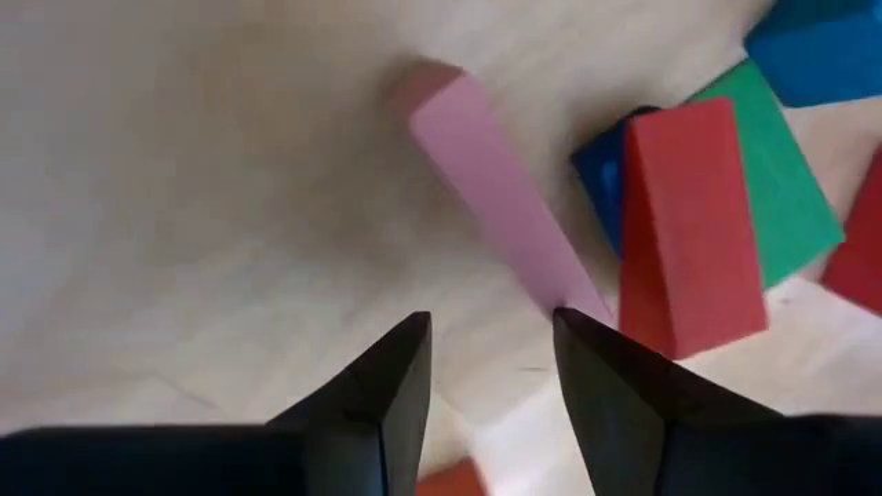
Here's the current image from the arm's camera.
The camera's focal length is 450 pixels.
Input: If the gripper moves 0.05 meters in the direction it points, is it still short of the green block at (797, 228), or not? Reply YES or NO.
Output: NO
Input: What's the left/right, up/down, in/out move that gets the jaws onto the red block at (693, 309)? Report lengths in metres.
Output: 0.050 to the right; 0.004 up; 0.000 forward
Input: Does the ray from the fingers go within 0.05 meters of the green block at (797, 228)? Reply YES or NO.
Output: NO
Input: What's the horizontal offset of the pink bar from the tool tip in this view? Report lengths in metres.
Output: 0.011 to the left
